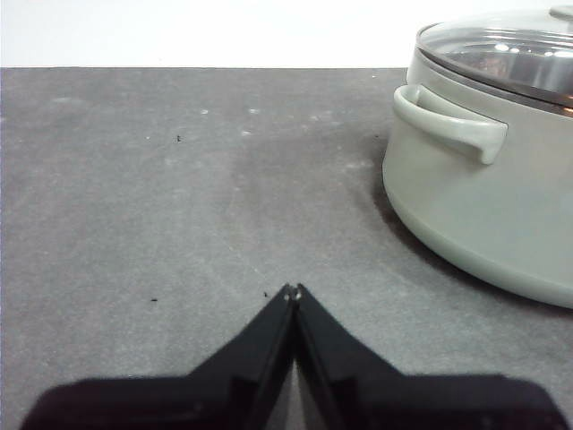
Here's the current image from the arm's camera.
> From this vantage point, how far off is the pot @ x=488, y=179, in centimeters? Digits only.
23.9
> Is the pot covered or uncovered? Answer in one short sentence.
The pot is covered with a lid.
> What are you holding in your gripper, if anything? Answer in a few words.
Nothing
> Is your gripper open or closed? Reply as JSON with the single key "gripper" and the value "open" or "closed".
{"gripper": "closed"}
